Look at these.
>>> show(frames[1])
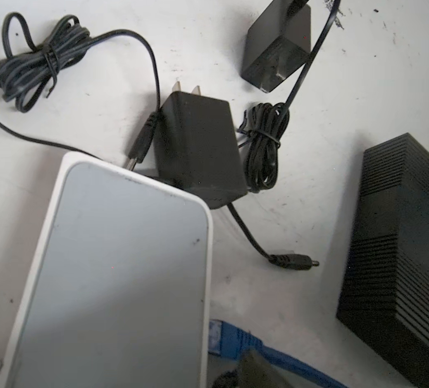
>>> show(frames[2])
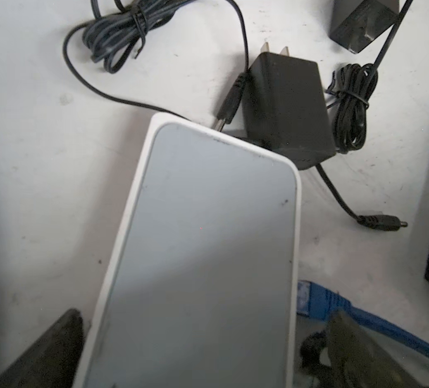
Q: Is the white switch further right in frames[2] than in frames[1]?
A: yes
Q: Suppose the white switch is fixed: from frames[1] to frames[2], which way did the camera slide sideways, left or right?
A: left
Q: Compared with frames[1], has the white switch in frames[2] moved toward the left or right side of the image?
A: right
